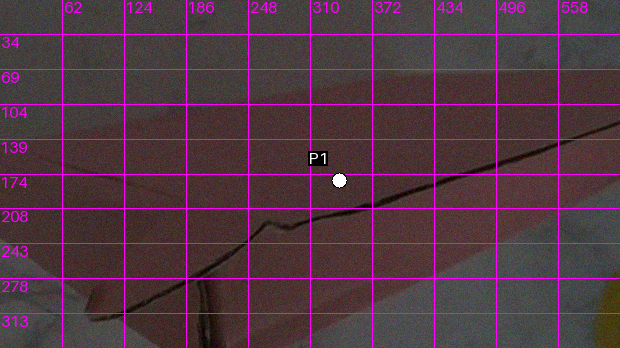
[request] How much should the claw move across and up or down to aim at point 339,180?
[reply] The offset is 0.8 cm to the right and 0.4 cm up.
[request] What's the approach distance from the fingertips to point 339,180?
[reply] Approximately 2.5 cm.
